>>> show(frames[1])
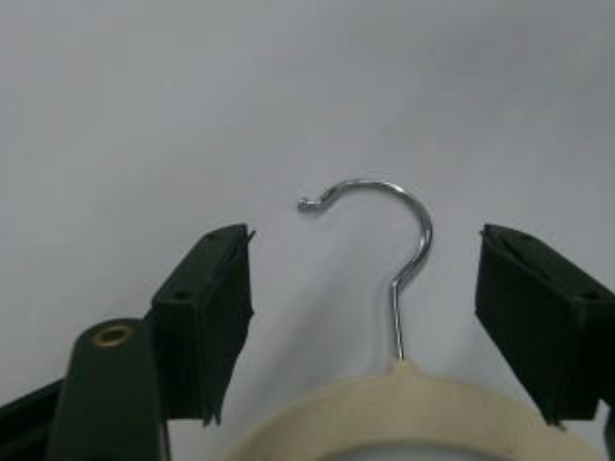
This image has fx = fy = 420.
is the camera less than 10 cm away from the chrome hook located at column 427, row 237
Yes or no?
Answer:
No
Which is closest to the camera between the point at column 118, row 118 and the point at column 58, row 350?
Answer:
The point at column 58, row 350
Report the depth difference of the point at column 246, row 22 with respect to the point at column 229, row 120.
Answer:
4.2 cm
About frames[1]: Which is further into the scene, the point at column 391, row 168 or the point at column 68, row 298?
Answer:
The point at column 391, row 168
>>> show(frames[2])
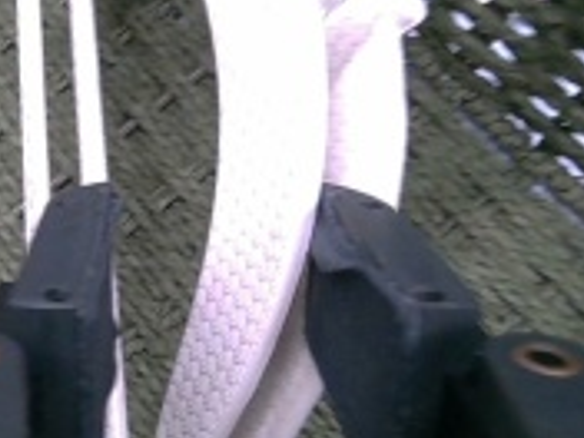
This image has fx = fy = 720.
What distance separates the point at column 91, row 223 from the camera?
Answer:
9.1 cm
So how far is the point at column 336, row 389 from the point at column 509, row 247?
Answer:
11.6 cm
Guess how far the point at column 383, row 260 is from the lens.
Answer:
8.5 cm
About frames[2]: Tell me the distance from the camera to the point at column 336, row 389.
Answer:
9.1 cm
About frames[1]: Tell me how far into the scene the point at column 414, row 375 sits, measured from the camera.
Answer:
13.5 cm
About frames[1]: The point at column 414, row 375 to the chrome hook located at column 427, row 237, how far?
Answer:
5.6 cm
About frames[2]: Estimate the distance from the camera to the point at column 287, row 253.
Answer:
9.2 cm
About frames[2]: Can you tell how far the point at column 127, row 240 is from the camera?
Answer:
18.8 cm
